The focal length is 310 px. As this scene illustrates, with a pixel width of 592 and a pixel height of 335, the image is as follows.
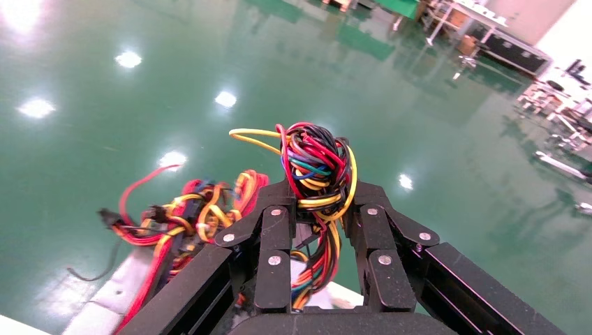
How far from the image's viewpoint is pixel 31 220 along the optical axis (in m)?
1.145

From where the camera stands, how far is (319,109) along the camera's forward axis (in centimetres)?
258.3

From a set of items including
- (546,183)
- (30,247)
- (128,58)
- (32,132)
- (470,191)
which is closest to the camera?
(30,247)

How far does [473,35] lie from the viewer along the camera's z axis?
538.0cm

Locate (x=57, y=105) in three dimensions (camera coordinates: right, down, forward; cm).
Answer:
(-123.7, -33.5, 155.2)

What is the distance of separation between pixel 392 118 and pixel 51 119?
8.570 ft

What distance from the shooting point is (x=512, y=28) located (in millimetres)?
5358

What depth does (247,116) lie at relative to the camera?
2138mm

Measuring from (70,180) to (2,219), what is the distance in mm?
261

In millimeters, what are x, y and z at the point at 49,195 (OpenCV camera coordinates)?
(-1016, 103, 1235)

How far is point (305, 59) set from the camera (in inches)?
125.17

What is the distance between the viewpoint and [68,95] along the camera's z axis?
5.328ft

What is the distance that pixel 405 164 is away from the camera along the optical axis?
246.5 centimetres

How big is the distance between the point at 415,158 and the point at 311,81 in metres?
1.189

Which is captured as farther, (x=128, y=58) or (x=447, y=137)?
(x=447, y=137)

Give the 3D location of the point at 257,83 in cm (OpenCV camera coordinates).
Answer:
(-33.5, -71.8, 250.3)

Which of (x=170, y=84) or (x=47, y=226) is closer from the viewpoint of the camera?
(x=47, y=226)

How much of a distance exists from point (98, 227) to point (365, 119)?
2.189 m

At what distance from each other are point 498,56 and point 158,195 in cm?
626.3

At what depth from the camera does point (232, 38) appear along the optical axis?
288.6 cm

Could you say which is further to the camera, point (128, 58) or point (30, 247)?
point (128, 58)

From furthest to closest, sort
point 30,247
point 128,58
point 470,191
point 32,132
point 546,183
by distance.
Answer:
point 546,183 > point 470,191 > point 128,58 > point 32,132 > point 30,247

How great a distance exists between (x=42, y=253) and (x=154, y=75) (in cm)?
133.8
